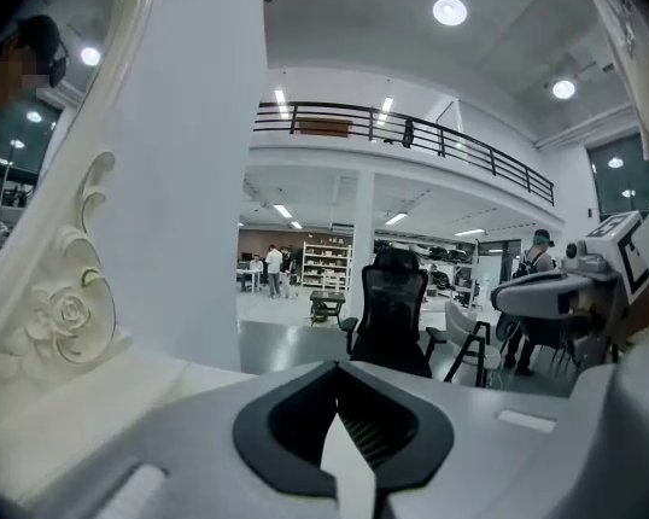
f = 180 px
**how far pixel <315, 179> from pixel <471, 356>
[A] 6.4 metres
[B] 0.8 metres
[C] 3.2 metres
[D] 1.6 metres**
C

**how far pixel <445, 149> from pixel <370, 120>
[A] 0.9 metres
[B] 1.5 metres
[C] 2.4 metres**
B

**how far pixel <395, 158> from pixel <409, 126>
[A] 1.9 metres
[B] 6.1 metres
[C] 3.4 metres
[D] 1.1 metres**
D

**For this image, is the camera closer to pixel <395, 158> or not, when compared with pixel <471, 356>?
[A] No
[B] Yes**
A

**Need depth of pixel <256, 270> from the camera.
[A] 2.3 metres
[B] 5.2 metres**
B

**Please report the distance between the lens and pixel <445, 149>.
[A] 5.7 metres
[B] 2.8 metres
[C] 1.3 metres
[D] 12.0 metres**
B

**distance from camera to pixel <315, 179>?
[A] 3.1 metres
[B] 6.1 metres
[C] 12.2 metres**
A

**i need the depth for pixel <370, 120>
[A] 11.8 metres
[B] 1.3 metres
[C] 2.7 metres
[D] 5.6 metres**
C

